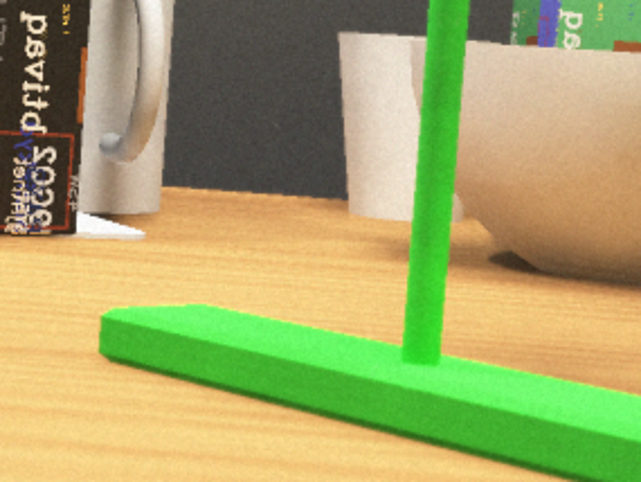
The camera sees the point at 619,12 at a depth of 911mm.
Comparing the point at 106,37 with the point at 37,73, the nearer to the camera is the point at 37,73.
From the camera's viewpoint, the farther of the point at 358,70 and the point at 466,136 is the point at 358,70.
